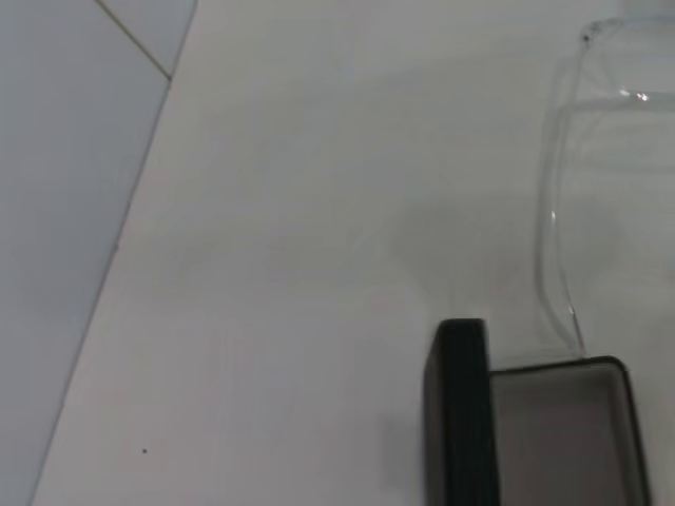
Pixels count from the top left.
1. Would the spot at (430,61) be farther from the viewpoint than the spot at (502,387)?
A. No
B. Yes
B
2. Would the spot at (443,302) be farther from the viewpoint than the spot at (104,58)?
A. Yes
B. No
B
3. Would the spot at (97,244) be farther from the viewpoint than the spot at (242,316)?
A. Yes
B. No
A
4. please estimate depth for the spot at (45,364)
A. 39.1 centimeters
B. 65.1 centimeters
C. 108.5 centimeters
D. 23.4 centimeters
A
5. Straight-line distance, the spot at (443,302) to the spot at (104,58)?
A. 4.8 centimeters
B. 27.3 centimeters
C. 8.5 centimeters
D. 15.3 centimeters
B
